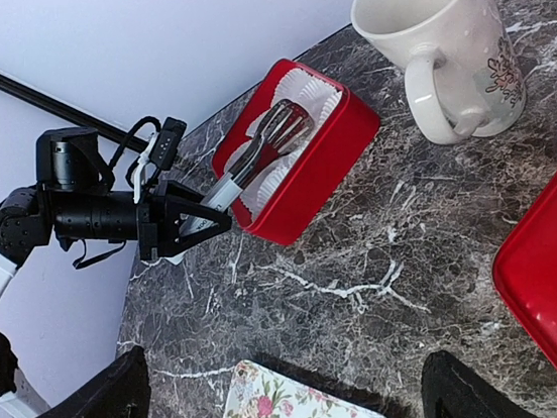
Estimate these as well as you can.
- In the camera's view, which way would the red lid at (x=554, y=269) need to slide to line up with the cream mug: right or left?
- Left
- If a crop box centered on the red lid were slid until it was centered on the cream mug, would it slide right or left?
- Left
